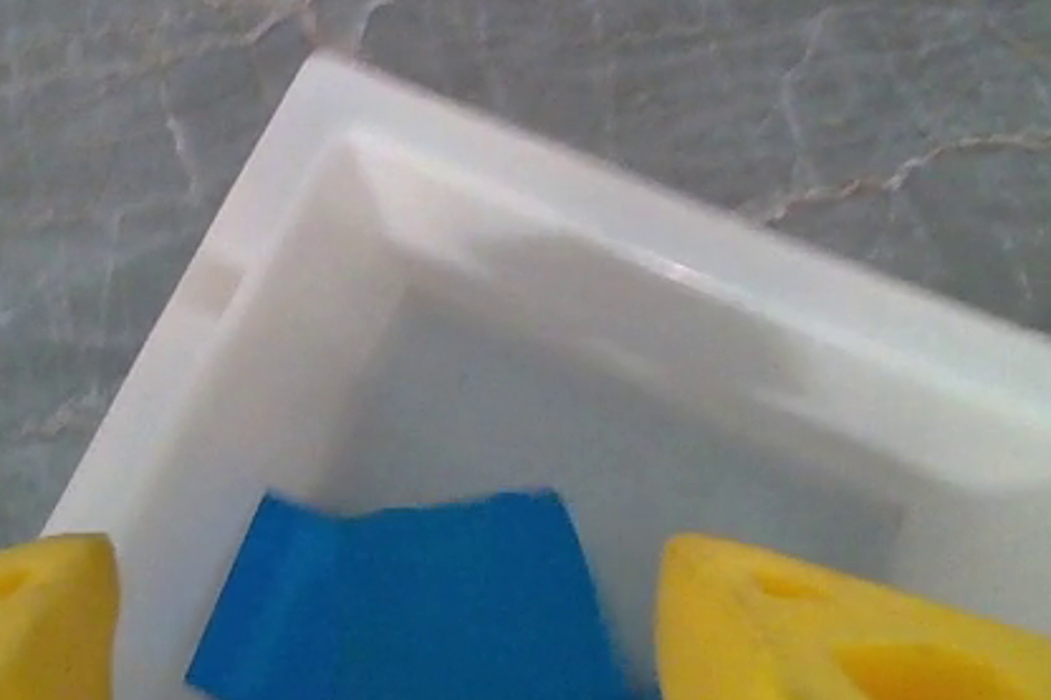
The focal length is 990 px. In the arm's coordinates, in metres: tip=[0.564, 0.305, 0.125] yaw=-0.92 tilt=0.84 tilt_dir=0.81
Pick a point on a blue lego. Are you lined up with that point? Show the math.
Blue lego: at (415, 612)
Going straight down, the gripper lands at: (460, 586)
Offset right in the picture ≈ -0.007 m
Offset up in the picture ≈ -0.004 m
Picture right, in the arm's axes = (cos(yaw), sin(yaw)) = (cos(-0.92), sin(-0.92)) = (0.606, -0.796)
Picture up, in the arm's axes = (-sin(yaw), cos(yaw)) = (0.796, 0.606)
Move = offset right × picture right + offset up × picture up = -0.007 × (0.606, -0.796) + (-0.004) × (0.796, 0.606) = (-0.007, 0.003) m
Goal = tip + move = (0.564, 0.305) + (-0.007, 0.003) = (0.557, 0.308) m
Length of the move = √((-0.007)² + 0.003²) = 0.008 m
Lined up (within 0.02 m)? 0.008 < 0.02, so yes
